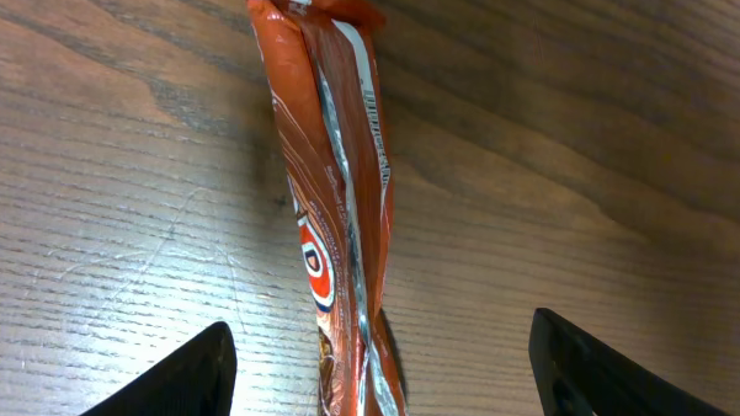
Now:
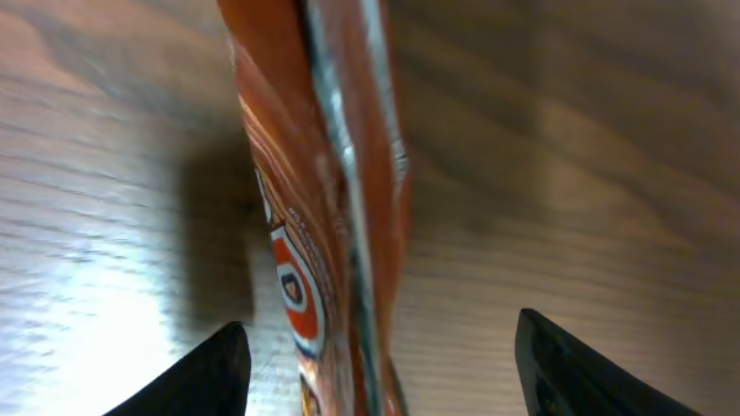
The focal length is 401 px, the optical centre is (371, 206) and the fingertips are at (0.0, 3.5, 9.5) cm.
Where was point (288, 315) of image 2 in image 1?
[310, 280]
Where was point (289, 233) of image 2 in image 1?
[311, 219]
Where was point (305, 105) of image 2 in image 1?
[319, 135]
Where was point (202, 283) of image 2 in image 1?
[249, 256]
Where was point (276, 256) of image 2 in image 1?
[301, 237]
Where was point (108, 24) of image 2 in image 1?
[194, 80]
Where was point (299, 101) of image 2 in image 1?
[315, 133]
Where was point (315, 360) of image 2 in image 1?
[328, 312]
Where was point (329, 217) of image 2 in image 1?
[336, 207]
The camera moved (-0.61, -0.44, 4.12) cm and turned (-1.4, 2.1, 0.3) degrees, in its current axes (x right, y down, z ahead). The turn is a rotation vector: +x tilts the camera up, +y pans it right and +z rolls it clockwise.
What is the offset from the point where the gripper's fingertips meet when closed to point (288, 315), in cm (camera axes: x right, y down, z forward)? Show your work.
Match in image 1: (310, 280)
Lens distortion: small
Corrected for the turn = (310, 280) rotated by (1.4, -2.1, -0.3) degrees = (296, 271)
Disparity in y = 271 − 315 = -44 px
Pixels from centre = 271 − 206 = 65 px
Depth = (focal length × move down − pixels from centre × move ahead) ÷ disparity = (401 × (-0.44) − 65 × 4.12) ÷ (-44) = (-176.44 − 267.8) ÷ (-44) = -444.24 ÷ (-44) = 10.1 cm
Right of the camera = (x − centre x) × depth ÷ focal length = (288 − 371) × 10.1 ÷ 401 = -2.1 cm
Down from the camera = (y − centre y) × depth ÷ focal length = (315 − 206) × 10.1 ÷ 401 = 2.7 cm
Offset = (right, down, depth) − fingertips = (-2.1, 2.7, 10.1) − (0.0, 3.5, 9.5) = (-2.1, -0.8, 0.6) cm
If I closed now, would that point be between the fingertips? maybe
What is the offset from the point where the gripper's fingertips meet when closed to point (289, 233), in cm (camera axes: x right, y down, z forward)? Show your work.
Match in image 1: (311, 219)
Lens distortion: small
Corrected for the turn = (311, 219) rotated by (1.4, -2.1, -0.3) degrees = (296, 210)
Disparity in y = 210 − 233 = -23 px
Pixels from centre = 210 − 206 = 4 px
Depth = (focal length × move down − pixels from centre × move ahead) ÷ disparity = (401 × (-0.44) − 4 × 4.12) ÷ (-23) = (-176.44 − 16.48) ÷ (-23) = -192.92 ÷ (-23) = 8.4 cm
Right of the camera = (x − centre x) × depth ÷ focal length = (289 − 371) × 8.4 ÷ 401 = -1.7 cm
Down from the camera = (y − centre y) × depth ÷ focal length = (233 − 206) × 8.4 ÷ 401 = 0.6 cm
Offset = (right, down, depth) − fingertips = (-1.7, 0.6, 8.4) − (0.0, 3.5, 9.5) = (-1.7, -2.9, -1.1) cm
If I closed now, would that point be between the fingertips? no
